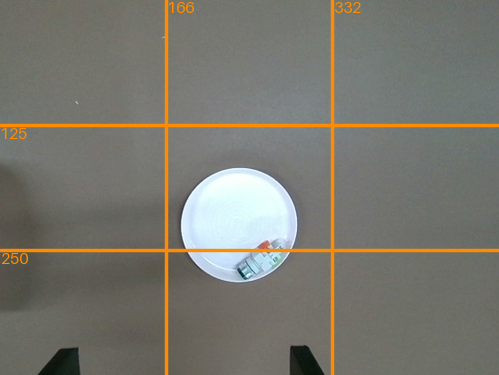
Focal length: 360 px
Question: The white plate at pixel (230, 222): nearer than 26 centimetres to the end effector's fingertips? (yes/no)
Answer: No

